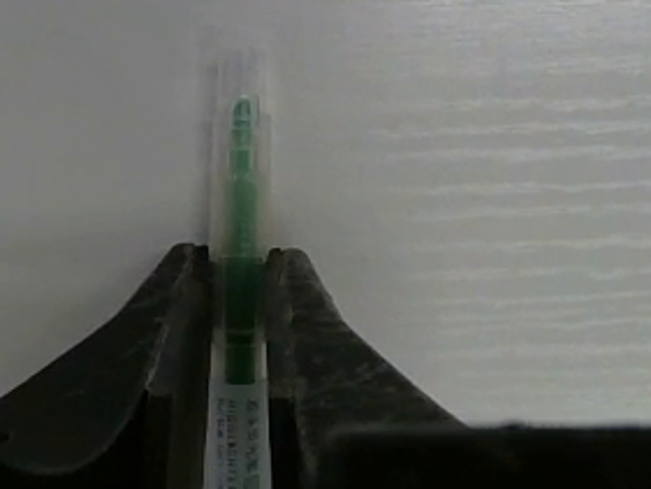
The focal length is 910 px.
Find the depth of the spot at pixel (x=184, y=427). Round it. Roughly 11 centimetres.
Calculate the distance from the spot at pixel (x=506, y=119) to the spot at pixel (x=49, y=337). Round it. I get 8 centimetres.
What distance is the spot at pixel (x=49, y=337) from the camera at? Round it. Around 15 centimetres.
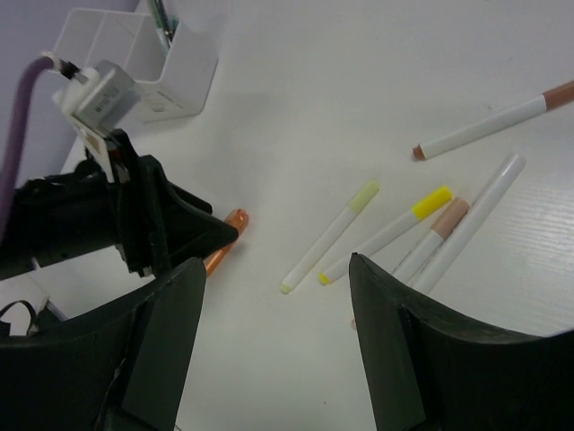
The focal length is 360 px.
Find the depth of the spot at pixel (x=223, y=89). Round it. Roughly 45 centimetres.
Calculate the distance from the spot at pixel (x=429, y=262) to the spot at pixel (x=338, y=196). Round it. I get 10 centimetres.
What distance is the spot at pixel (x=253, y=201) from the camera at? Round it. Around 37 centimetres.
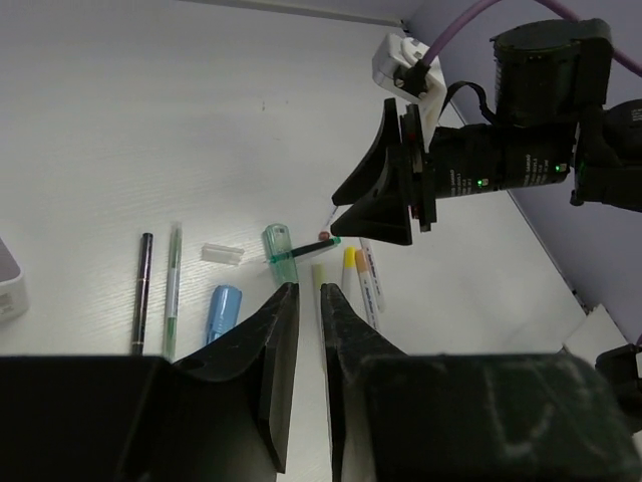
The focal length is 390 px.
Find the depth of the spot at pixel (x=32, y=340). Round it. Roughly 30 centimetres.
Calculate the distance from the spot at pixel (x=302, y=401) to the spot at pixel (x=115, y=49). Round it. I get 45 centimetres.
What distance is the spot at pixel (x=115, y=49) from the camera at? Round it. Around 45 centimetres.
